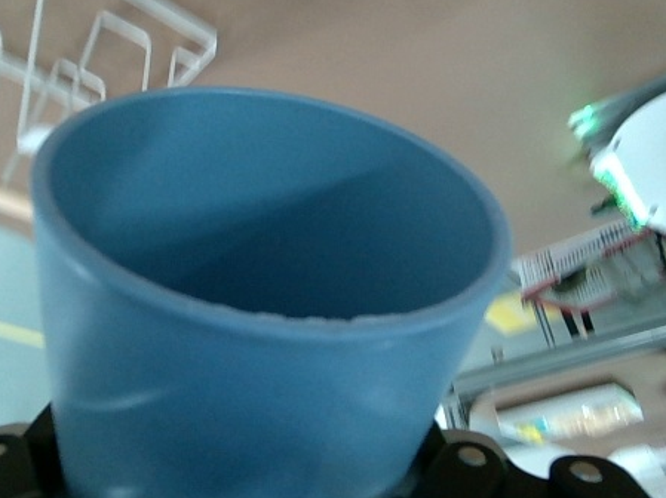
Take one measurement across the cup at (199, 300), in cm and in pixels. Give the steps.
Actual span ~ 9.2 cm
Endpoints: (42, 300), (490, 300)
Apparent span = 490 - 42 = 448 px
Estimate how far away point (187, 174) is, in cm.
15.2
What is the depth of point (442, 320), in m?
0.107
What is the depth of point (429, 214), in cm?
15.5
